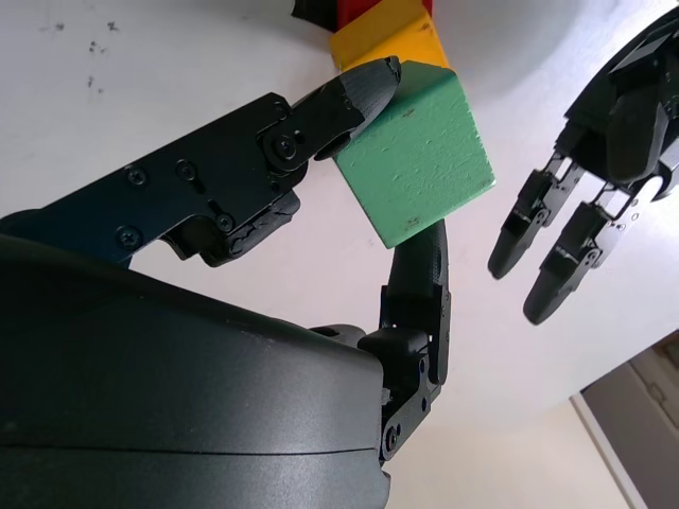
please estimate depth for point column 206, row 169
8.2 cm

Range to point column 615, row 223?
23.7 cm

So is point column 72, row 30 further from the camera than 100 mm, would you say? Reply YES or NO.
YES

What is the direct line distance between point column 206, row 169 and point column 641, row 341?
73.7 cm

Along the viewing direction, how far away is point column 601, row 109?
24.1 cm

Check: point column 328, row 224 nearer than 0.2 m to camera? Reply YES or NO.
NO

